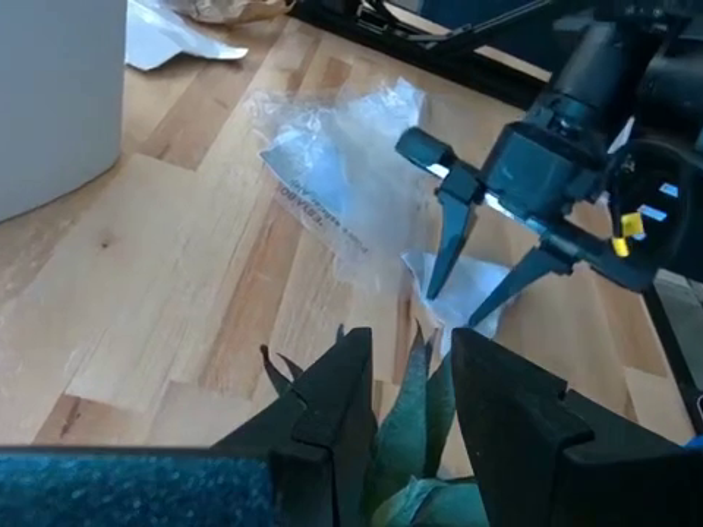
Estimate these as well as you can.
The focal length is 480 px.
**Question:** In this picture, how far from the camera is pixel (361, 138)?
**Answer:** 43cm.

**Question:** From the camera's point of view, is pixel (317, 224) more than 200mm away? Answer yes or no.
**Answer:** Yes.

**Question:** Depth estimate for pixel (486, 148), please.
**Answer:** 52cm.

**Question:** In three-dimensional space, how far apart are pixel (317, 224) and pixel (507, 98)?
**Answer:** 40cm.

